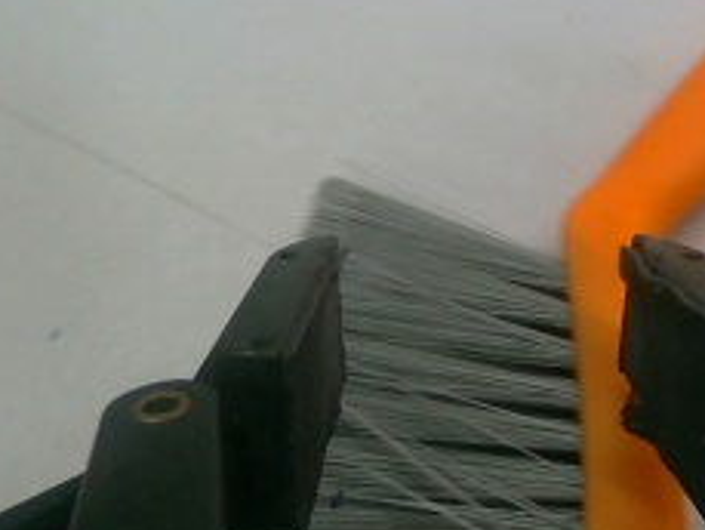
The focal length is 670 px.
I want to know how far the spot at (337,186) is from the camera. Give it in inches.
Approximately 6.9 in.
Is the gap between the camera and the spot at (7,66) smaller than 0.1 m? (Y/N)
N.
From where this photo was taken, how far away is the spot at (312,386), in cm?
The spot at (312,386) sits about 8.2 cm away.
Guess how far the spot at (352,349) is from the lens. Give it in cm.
Somewhere near 14.5 cm.
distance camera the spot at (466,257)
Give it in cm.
Around 15.4 cm.
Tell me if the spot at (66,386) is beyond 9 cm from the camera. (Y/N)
Y.
